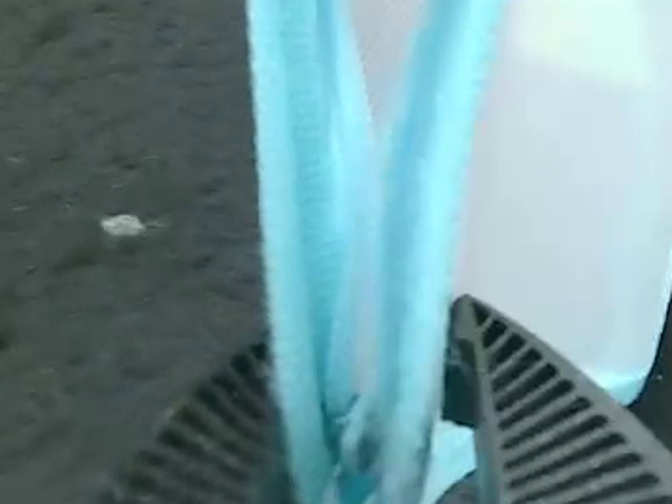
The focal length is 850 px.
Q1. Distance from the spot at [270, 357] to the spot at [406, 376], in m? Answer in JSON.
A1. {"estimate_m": 0.018}

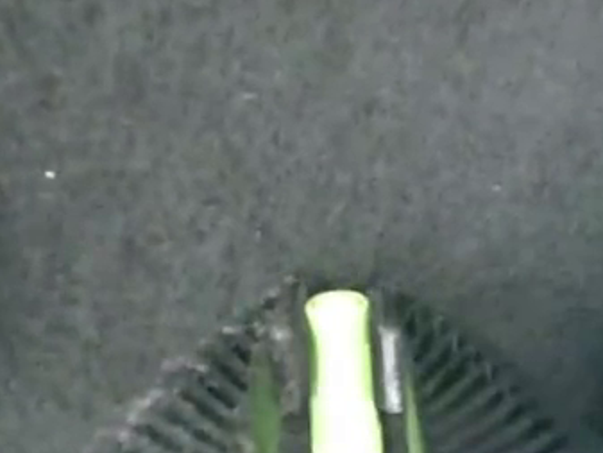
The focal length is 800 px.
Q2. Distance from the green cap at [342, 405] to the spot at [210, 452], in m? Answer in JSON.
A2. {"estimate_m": 0.030}

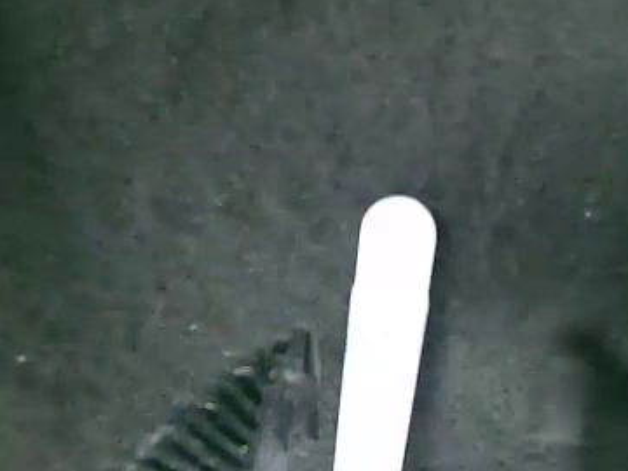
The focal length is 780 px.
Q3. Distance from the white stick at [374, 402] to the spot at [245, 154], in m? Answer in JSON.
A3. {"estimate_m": 0.048}

